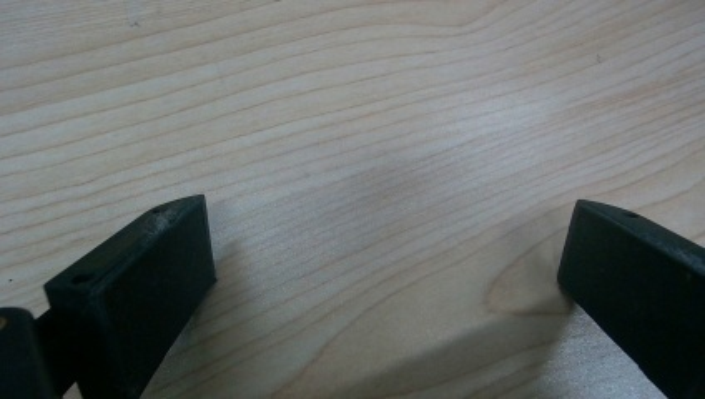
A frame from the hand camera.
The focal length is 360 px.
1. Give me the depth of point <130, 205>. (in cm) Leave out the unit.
10.6
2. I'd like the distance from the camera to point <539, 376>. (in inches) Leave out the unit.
3.4
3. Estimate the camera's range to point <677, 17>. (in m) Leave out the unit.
0.139
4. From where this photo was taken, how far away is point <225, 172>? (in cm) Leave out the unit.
11.0
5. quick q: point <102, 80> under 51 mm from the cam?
No.
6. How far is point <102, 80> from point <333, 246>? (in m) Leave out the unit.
0.102
